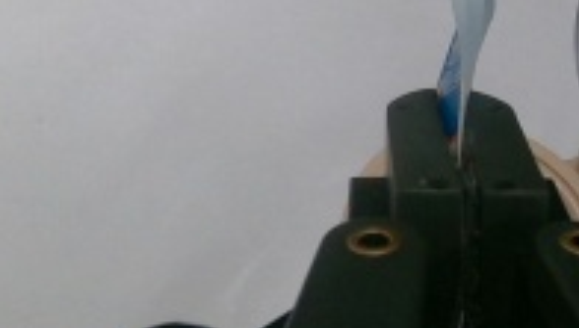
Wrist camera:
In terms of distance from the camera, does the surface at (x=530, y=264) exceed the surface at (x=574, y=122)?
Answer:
No.
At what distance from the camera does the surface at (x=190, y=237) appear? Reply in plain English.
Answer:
The distance from the camera to the surface at (x=190, y=237) is 27.6 cm.
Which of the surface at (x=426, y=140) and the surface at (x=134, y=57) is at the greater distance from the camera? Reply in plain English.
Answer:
Of the pair the surface at (x=426, y=140) and the surface at (x=134, y=57), the one farther out is the surface at (x=134, y=57).
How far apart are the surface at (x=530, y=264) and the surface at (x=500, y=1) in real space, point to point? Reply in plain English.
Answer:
Going straight from the surface at (x=530, y=264) to the surface at (x=500, y=1) covers 30.6 cm.
